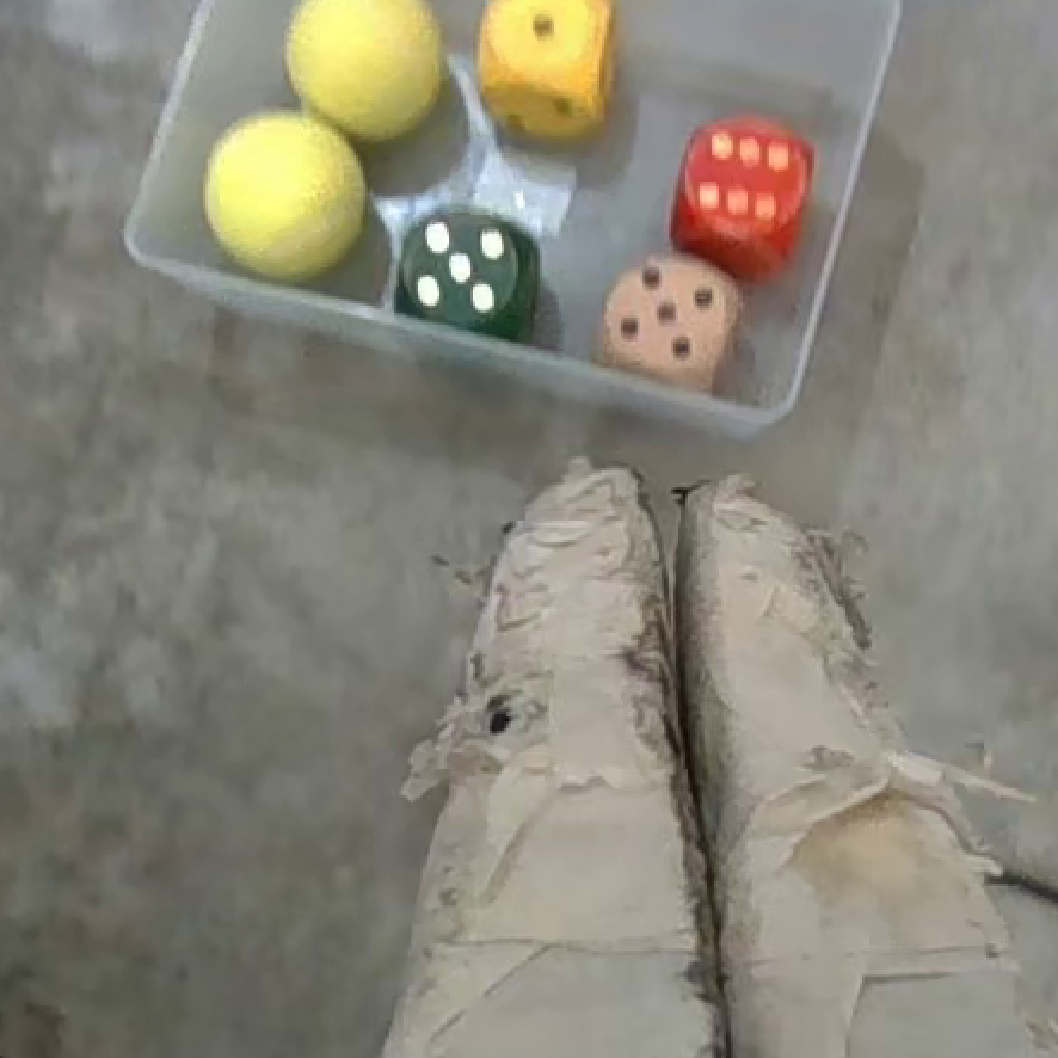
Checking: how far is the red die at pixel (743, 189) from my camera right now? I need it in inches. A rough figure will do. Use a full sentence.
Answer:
The distance from the camera to the red die at pixel (743, 189) is 23 inches.
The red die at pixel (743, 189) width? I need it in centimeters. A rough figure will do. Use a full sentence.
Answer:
The width across the red die at pixel (743, 189) works out to 5 centimeters.
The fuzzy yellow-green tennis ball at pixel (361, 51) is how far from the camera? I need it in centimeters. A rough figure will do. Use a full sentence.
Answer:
The camera sees the fuzzy yellow-green tennis ball at pixel (361, 51) at a depth of 61 centimeters.
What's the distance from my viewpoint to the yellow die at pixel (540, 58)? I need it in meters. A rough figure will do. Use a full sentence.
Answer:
The camera sees the yellow die at pixel (540, 58) at a depth of 0.61 meters.
